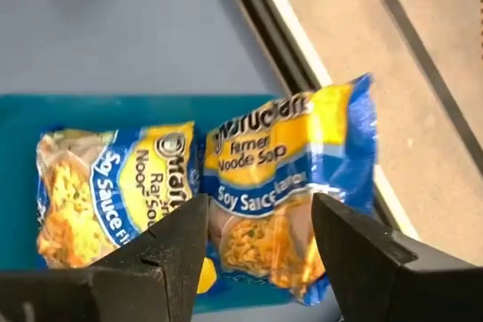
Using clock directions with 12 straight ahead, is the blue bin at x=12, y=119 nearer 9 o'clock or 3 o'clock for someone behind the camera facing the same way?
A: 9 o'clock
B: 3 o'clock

A: 9 o'clock

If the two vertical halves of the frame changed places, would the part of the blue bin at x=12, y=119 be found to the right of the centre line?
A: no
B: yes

B: yes

